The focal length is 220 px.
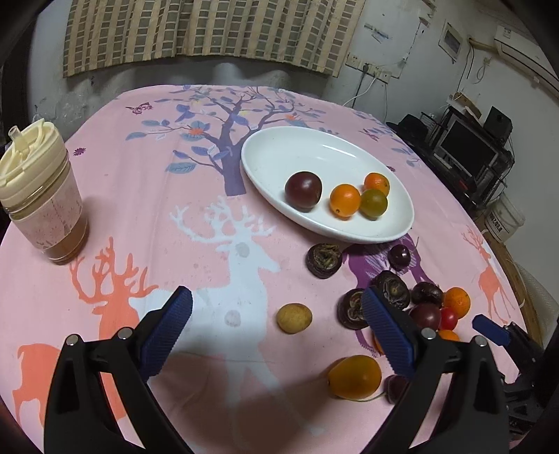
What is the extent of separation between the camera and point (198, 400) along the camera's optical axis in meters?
0.105

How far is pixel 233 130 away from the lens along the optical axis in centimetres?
35.3

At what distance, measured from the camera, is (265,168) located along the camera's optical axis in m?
0.284

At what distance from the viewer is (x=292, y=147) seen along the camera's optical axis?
340 mm

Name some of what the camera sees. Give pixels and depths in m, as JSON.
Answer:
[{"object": "greenish fruit", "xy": [373, 203], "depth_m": 0.248}, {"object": "dark plum", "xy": [302, 187], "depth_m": 0.223}, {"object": "white plate", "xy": [279, 153], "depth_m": 0.320}]

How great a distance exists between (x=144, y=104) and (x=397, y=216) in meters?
0.563

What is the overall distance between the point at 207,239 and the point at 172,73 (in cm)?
103.3

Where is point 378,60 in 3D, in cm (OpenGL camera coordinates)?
(60.8, 101.1, -87.8)

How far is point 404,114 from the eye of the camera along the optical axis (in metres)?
1.172

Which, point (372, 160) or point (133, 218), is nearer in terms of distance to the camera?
point (133, 218)

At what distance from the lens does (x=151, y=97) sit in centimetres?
39.9

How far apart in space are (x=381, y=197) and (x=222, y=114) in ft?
1.128

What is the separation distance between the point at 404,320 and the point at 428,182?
19.61 inches

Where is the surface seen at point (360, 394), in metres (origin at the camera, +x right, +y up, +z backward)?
(0.059, -0.116, -0.110)

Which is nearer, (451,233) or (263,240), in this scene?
(263,240)

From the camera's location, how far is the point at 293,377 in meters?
0.132

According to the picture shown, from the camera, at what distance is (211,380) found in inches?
4.65

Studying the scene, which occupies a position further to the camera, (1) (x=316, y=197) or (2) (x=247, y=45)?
(2) (x=247, y=45)
